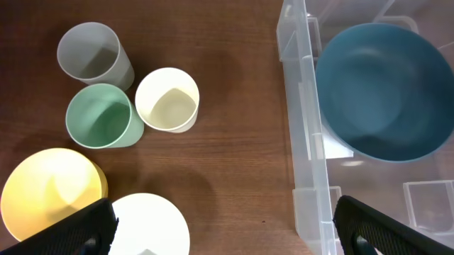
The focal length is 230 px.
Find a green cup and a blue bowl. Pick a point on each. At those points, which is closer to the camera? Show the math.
Green cup: pixel (103, 115), depth ≈ 32.8 cm
Blue bowl: pixel (380, 89), depth ≈ 37.5 cm
Compare the depths: 32.8 < 37.5
Answer: green cup
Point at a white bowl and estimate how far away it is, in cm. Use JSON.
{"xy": [153, 227], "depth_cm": 32.2}
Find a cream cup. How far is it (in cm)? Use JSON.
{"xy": [168, 99], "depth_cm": 35.0}
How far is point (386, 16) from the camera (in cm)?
39.8
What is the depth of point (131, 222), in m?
0.32
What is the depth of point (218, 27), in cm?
39.0
